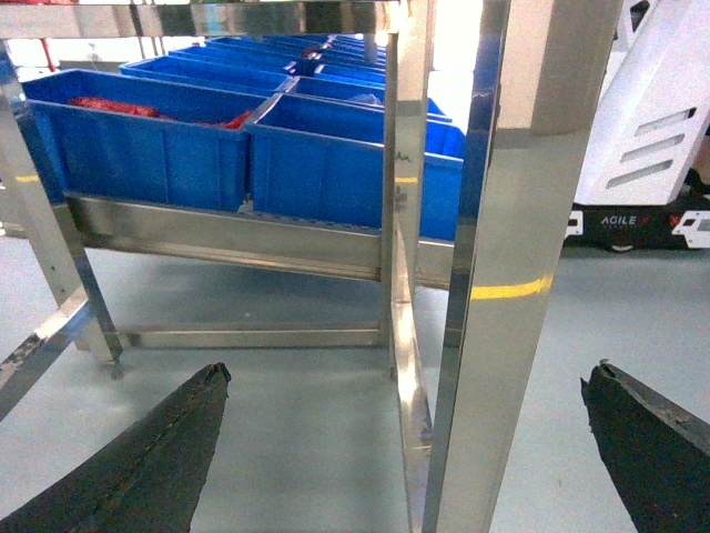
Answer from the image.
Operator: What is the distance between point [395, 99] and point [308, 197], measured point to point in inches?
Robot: 11.4
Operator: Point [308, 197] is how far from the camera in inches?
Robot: 34.5
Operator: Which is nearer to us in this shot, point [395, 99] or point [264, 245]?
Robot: point [395, 99]
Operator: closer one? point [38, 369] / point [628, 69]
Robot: point [38, 369]
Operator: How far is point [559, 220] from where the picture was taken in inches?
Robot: 7.2
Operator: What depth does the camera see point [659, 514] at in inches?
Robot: 3.1
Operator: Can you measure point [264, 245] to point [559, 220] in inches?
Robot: 29.3
